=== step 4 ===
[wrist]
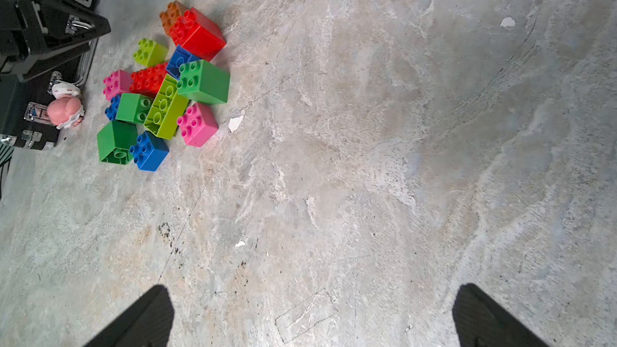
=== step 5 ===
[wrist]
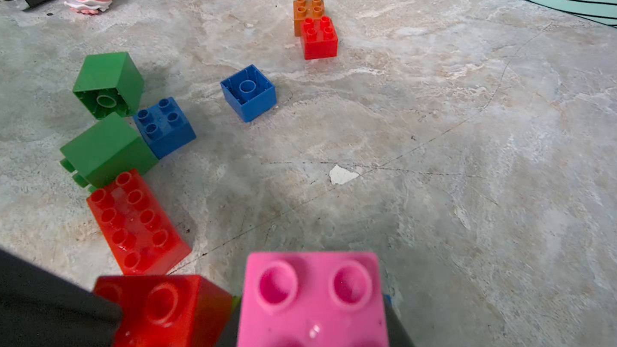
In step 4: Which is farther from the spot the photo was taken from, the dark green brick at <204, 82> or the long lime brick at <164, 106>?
the long lime brick

